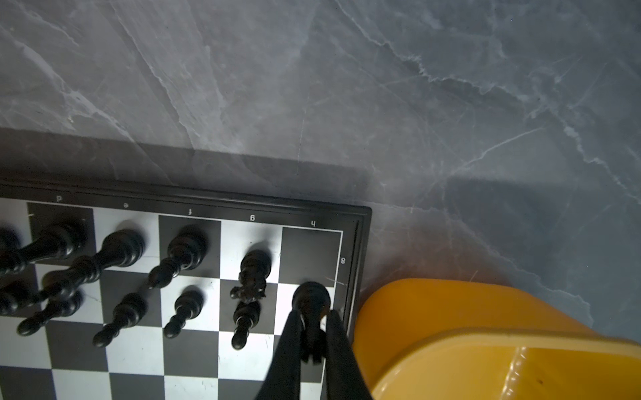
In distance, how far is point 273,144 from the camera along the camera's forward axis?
143 mm

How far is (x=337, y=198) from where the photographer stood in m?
0.15

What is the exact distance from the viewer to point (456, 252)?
0.16m

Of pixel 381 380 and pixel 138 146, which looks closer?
pixel 381 380

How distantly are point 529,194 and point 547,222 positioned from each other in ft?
0.09

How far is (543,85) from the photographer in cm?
14.1

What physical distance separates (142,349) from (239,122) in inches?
5.95

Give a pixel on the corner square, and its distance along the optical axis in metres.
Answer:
(310, 256), 0.137 metres

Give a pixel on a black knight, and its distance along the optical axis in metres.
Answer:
(254, 273), 0.120 metres

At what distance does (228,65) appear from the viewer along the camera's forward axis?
133 mm

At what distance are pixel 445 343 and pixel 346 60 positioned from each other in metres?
0.14

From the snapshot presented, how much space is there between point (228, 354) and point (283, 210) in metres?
0.10

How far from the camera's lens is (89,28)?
127mm

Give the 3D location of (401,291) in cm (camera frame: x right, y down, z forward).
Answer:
(5.7, 5.9, 14.4)

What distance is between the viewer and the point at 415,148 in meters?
0.15

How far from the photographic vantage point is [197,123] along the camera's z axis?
13.9 cm

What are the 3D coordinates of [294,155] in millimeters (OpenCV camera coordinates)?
(-12, -23, 144)
